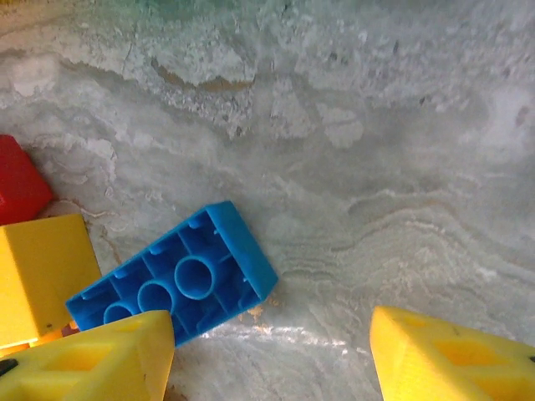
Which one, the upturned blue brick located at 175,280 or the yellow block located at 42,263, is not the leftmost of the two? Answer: the upturned blue brick
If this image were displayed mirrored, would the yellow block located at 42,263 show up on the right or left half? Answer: right
